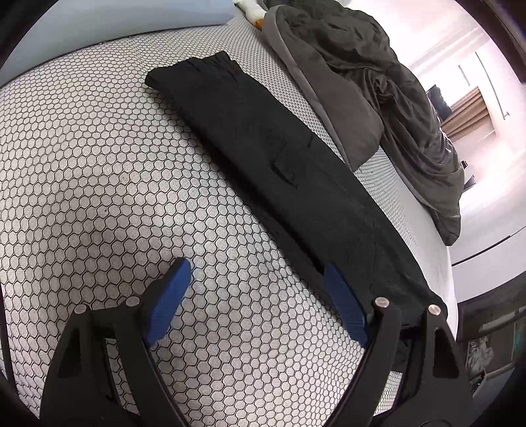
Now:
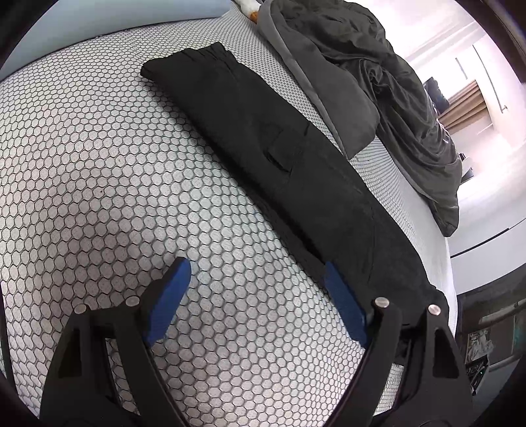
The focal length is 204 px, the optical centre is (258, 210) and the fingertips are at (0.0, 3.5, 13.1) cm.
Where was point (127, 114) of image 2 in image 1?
[130, 128]
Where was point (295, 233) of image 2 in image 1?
[296, 242]
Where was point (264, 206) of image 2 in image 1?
[267, 217]
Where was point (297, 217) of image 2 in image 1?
[298, 227]
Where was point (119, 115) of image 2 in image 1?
[123, 129]
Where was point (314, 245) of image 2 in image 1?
[315, 253]
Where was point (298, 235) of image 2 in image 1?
[299, 245]
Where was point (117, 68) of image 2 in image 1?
[121, 78]
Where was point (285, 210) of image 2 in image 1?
[287, 220]
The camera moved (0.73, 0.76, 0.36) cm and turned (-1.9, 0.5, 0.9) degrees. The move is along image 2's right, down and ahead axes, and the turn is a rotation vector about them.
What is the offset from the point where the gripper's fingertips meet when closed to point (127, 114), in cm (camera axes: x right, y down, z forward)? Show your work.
Same point in image 1: (130, 128)
Lens distortion: too large to triangulate
Depth by eye ≈ 14.3 cm
Right of the camera ≈ -12.1 cm
Down from the camera ≈ -8.8 cm
Offset = (right, down, depth) - fingertips = (-12.1, -8.8, 14.3) - (0.0, 3.5, 13.1) = (-12.1, -12.3, 1.2) cm
If I closed now, would that point be between the fingertips? no
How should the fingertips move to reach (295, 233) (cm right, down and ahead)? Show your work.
Same point in image 1: (296, 242)
Lens distortion: small
Without the rotation = (296, 242) rotated by (1.9, -0.5, -0.9) degrees = (294, 234)
Parallax in x = 294 - 295 = -1 px, too small to triangulate
Depth by eye ≈ 21.0 cm
Right of the camera = (x - centre x) * depth / focal length = (295 - 258) * 21.0 / 204 = 3.8 cm
Down from the camera = (y - centre y) * depth / focal length = (233 - 210) * 21.0 / 204 = 2.4 cm
Offset = (right, down, depth) - fingertips = (3.8, 2.4, 21.0) - (0.0, 3.5, 13.1) = (3.8, -1.1, 7.9) cm
If I closed now, would that point be between the fingertips? no
